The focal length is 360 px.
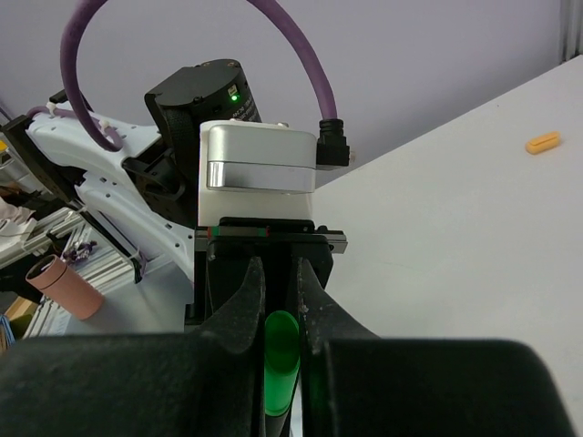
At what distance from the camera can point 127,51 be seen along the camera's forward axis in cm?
57.6

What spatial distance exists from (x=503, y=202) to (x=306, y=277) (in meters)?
0.495

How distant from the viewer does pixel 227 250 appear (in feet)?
0.540

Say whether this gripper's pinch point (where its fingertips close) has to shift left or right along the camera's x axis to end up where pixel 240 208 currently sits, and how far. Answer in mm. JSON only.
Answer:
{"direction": "left", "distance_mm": 22}

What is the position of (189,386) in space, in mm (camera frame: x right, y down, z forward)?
(-9, 15, 32)

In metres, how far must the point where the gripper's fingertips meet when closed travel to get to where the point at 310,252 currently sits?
0.027

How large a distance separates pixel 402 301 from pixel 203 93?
14.76 inches

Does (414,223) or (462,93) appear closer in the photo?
(414,223)

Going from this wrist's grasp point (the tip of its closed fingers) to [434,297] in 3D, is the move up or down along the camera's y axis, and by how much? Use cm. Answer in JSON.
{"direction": "down", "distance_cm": 7.8}

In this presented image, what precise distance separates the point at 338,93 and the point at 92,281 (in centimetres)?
68.3

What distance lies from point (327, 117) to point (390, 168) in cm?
55.6

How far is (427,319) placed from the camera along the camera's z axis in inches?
17.05

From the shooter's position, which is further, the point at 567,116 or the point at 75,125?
the point at 567,116

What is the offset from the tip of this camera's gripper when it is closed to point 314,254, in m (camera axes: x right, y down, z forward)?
(0.014, -0.004, 0.023)

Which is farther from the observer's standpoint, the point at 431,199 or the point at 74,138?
the point at 431,199

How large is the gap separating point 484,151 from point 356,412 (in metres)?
0.673

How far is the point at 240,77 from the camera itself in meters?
0.207

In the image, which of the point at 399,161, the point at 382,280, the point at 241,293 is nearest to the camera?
the point at 241,293

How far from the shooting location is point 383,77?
692 mm

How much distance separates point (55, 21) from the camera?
53.7 centimetres

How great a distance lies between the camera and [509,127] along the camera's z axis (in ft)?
2.045

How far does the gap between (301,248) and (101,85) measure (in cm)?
58.5

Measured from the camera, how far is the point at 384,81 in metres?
0.697

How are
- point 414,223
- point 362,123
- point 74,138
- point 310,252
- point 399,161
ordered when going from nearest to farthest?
point 310,252
point 74,138
point 414,223
point 399,161
point 362,123

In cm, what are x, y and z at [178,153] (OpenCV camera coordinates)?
(-6.9, -4.1, 22.1)

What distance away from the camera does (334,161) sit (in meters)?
0.142

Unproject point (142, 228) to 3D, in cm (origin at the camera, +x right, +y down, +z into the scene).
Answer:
(-18.2, 1.2, 44.0)
